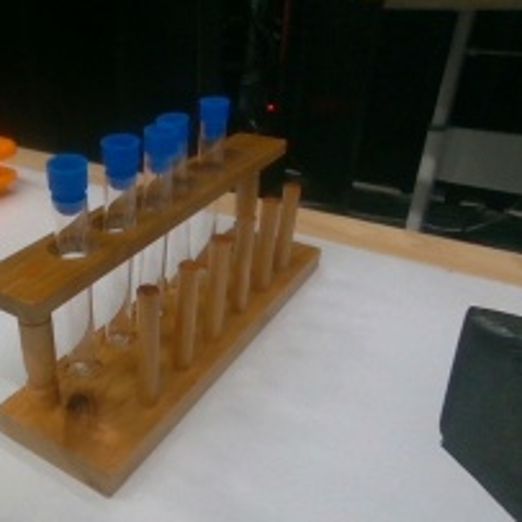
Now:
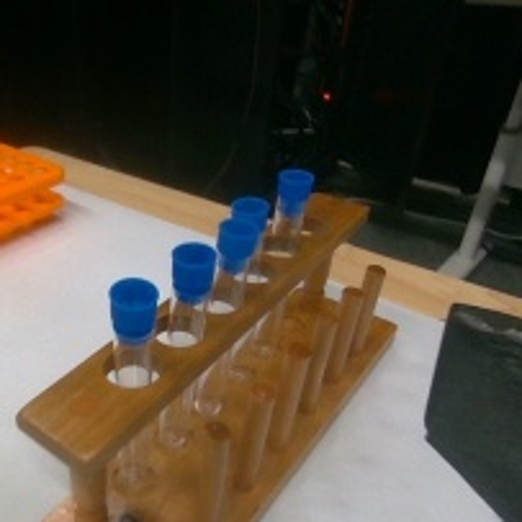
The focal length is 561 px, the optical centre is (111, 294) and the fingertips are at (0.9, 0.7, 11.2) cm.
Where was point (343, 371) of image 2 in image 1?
[270, 282]
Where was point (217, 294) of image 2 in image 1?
[147, 194]
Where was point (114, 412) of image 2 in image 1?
[55, 273]
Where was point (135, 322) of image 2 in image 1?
[68, 185]
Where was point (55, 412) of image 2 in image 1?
[4, 276]
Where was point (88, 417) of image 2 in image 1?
[33, 277]
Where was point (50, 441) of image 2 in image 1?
out of view
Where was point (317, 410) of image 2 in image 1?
[247, 311]
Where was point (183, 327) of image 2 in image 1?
[117, 225]
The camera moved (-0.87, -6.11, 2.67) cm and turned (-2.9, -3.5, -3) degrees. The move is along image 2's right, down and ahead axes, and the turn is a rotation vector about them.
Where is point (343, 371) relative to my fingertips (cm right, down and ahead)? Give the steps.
Same point in image 1: (270, 282)
Lens distortion: small
Corrected for the turn = (270, 282) rotated by (2.9, 3.5, 3) degrees = (309, 262)
Disparity in y = 262 - 371 = -109 px
Pixels from centre = 262 - 294 = -32 px
Depth = (focal length * move down - pixels from centre * move ahead) / disparity = (561 * (-6.11) - (-32) * 2.67) / (-109) = (-3427.71 - (-85.44)) / (-109) = -3342.27 / (-109) = 30.7 cm
Right of the camera = (x - centre x) * depth / focal length = (343 - 111) * 30.7 / 561 = 12.7 cm
Down from the camera = (y - centre y) * depth / focal length = (371 - 294) * 30.7 / 561 = 4.2 cm
Offset = (right, down, depth) - fingertips = (12.7, 4.2, 30.7) - (0.9, 0.7, 11.2) = (11.8, 3.5, 19.5) cm
Is that point where the fingertips would close? no
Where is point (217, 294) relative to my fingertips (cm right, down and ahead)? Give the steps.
Same point in image 1: (147, 194)
Lens distortion: small
Corrected for the turn = (147, 194) rotated by (2.9, 3.5, 3) degrees = (188, 167)
Disparity in y = 167 - 294 = -127 px
Pixels from centre = 167 - 294 = -127 px
Depth = (focal length * move down - pixels from centre * move ahead) / disparity = (561 * (-6.11) - (-127) * 2.67) / (-127) = (-3427.71 - (-339.09)) / (-127) = -3088.62 / (-127) = 24.3 cm
Right of the camera = (x - centre x) * depth / focal length = (217 - 111) * 24.3 / 561 = 4.6 cm
Down from the camera = (y - centre y) * depth / focal length = (294 - 294) * 24.3 / 561 = 0.0 cm
Offset = (right, down, depth) - fingertips = (4.6, 0.0, 24.3) - (0.9, 0.7, 11.2) = (3.7, -0.7, 13.1) cm
Is that point where the fingertips would close? no
